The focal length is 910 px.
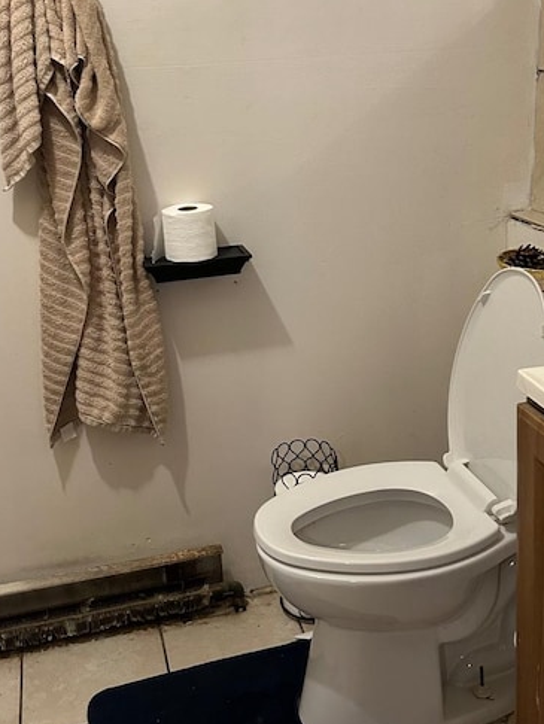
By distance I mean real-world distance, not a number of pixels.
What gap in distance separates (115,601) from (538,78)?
1534 millimetres

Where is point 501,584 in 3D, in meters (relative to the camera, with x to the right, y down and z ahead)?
(0.44, 0.42, 1.77)

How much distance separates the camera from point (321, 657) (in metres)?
1.79

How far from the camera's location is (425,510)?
1900mm

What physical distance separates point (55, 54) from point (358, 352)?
3.09ft

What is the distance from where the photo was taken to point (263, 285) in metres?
2.03

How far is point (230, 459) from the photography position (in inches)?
85.1

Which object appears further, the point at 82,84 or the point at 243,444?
the point at 243,444

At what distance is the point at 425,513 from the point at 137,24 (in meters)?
1.15

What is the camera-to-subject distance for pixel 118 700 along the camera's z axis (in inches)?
77.3

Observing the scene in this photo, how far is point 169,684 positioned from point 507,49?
1.56 metres

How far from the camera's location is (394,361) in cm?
217

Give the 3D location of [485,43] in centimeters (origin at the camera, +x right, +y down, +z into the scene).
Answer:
(47, -70, 194)

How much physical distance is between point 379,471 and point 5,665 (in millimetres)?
949

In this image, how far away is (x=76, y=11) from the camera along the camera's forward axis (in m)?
1.68

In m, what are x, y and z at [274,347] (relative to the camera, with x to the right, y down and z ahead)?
(0.01, -0.03, 2.09)

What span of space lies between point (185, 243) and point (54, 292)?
0.29 meters

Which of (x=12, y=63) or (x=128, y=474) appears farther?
(x=128, y=474)

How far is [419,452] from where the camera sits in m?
2.27

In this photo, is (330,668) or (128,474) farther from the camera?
(128,474)

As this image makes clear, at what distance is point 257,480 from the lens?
2197 millimetres
